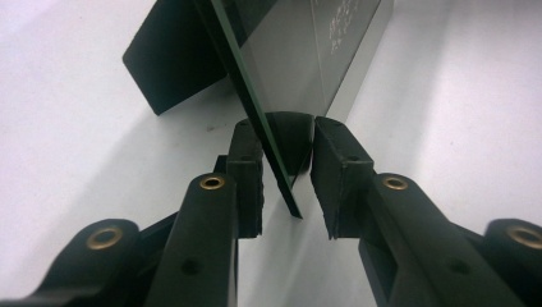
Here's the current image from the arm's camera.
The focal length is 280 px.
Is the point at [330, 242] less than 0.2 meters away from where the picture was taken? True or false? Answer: True.
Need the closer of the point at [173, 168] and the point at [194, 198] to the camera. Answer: The point at [194, 198].
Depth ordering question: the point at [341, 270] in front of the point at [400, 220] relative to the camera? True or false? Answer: False.
